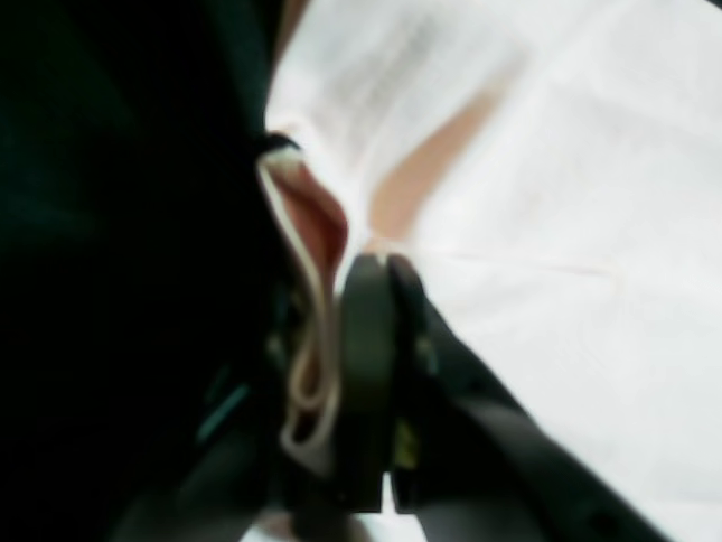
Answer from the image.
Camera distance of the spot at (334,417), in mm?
around 96mm
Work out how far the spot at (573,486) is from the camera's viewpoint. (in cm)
around 6.7cm
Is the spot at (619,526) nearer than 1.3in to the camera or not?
no
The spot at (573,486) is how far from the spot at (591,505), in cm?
around 0.3cm
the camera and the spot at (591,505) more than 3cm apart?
yes
